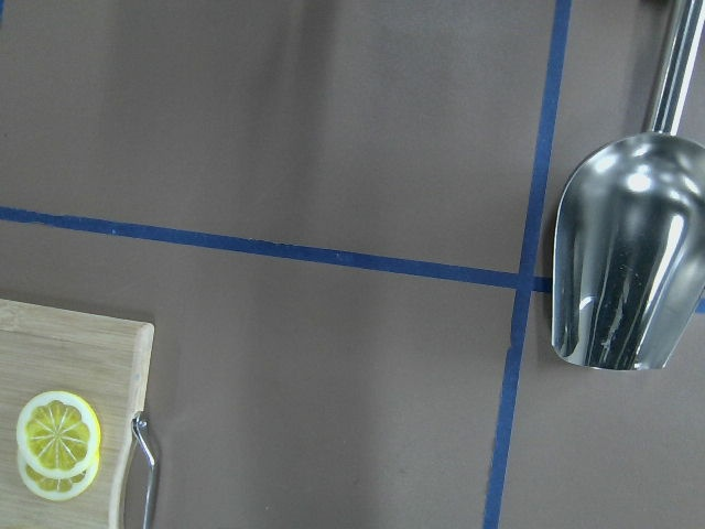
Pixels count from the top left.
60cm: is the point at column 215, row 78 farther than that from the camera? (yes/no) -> no
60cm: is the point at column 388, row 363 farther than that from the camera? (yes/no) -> no
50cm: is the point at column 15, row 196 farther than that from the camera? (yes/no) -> no
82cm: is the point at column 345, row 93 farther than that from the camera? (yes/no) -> no
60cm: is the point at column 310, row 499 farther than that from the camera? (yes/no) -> no
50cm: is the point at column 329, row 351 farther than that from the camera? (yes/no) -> no
